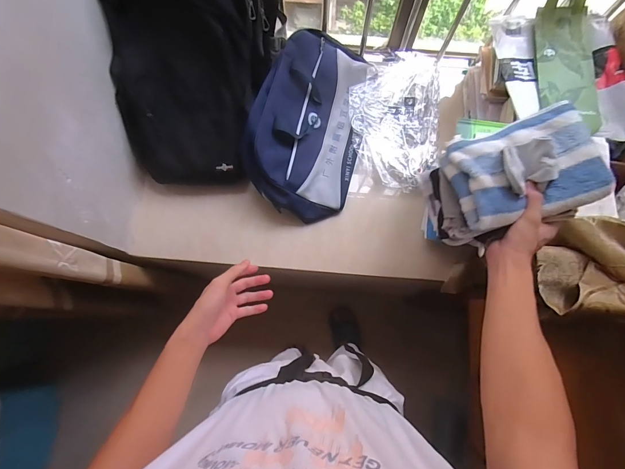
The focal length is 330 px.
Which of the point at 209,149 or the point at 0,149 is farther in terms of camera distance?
the point at 209,149

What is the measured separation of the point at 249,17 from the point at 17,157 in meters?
0.552

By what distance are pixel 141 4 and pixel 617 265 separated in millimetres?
1020

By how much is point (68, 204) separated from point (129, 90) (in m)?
0.290

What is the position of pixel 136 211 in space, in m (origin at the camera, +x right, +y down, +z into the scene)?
(-0.479, -0.063, 0.895)

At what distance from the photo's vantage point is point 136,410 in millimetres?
420

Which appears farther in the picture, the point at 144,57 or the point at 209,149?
the point at 209,149

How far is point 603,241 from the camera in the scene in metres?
0.583

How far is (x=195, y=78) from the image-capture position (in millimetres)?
766

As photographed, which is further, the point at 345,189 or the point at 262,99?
the point at 345,189

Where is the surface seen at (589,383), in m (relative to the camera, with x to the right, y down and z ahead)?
(0.544, 0.292, 0.654)

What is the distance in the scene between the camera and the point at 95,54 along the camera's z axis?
0.706m

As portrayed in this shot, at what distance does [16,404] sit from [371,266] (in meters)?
1.274

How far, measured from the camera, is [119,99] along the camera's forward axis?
78.5cm

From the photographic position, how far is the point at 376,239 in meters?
0.933

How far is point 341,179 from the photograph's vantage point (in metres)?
0.915

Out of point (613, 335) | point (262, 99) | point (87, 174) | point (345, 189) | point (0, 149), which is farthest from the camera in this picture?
point (345, 189)

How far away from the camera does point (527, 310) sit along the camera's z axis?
433 mm

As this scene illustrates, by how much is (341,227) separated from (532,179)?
49.7 cm

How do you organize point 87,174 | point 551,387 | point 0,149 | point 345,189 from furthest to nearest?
point 345,189, point 87,174, point 0,149, point 551,387

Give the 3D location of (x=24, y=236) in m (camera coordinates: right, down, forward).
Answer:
(-0.505, 0.004, 0.575)

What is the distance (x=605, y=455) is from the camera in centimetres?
61.6

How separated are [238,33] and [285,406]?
0.774 m
